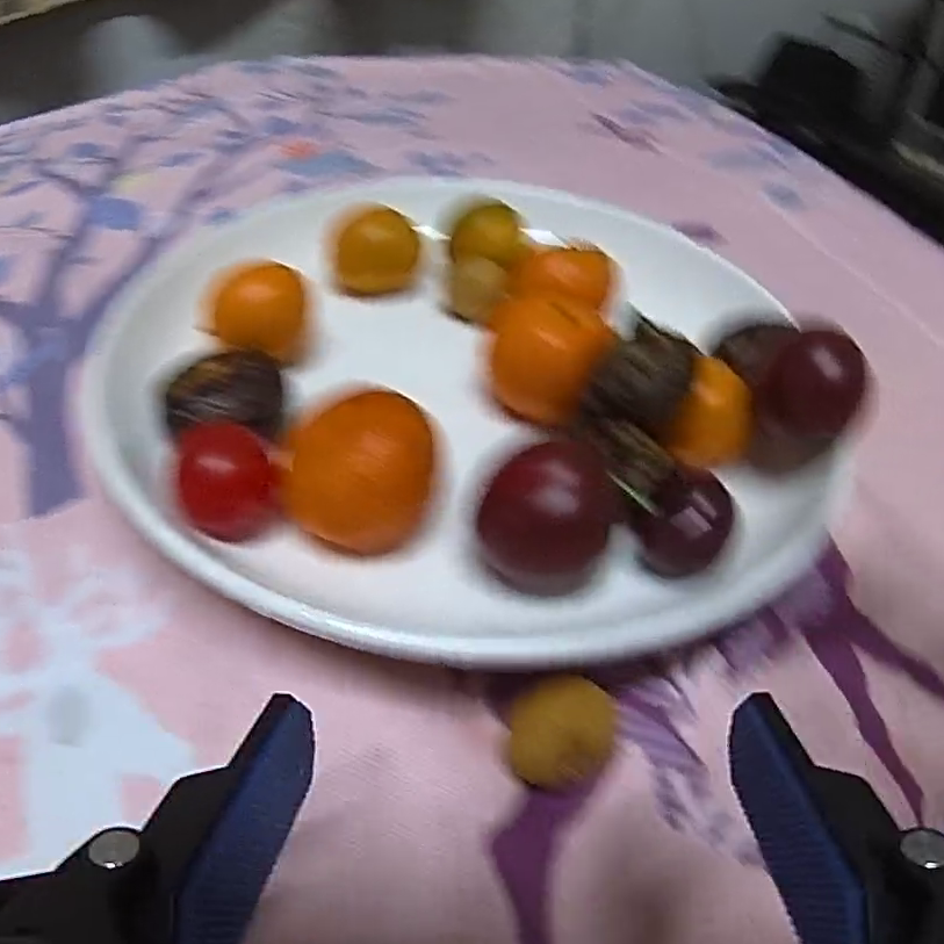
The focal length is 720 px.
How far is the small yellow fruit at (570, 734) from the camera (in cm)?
16.1
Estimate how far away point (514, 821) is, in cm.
15.4
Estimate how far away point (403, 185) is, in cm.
30.4
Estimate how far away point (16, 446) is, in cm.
20.9
